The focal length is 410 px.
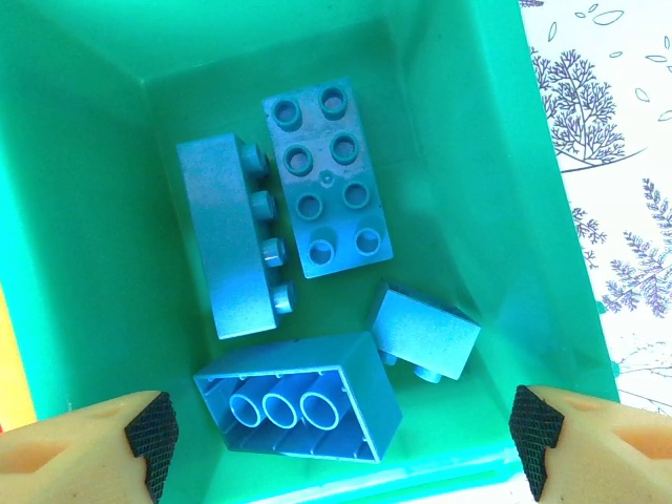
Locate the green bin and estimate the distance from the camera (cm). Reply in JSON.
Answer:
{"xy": [84, 210], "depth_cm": 10.8}

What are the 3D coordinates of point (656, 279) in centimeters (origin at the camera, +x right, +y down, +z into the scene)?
(12.4, 1.1, 15.8)

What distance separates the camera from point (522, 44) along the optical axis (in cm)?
8.0

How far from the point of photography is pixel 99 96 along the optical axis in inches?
5.06

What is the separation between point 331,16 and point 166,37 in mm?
59

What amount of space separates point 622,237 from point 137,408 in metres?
0.17

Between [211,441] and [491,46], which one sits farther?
[211,441]

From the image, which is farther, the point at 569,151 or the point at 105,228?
the point at 569,151

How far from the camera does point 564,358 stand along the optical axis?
0.09m

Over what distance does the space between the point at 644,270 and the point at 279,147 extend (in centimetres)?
14.7

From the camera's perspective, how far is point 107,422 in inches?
2.90

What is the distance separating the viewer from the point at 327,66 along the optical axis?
0.15 m

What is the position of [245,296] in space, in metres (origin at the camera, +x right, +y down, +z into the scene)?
(-0.030, 0.014, 0.131)

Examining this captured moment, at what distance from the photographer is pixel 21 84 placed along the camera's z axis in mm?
98

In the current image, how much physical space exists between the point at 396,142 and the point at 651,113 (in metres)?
0.10

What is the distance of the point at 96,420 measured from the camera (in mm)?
75

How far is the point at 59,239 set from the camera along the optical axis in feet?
0.32

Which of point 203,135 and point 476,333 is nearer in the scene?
point 476,333
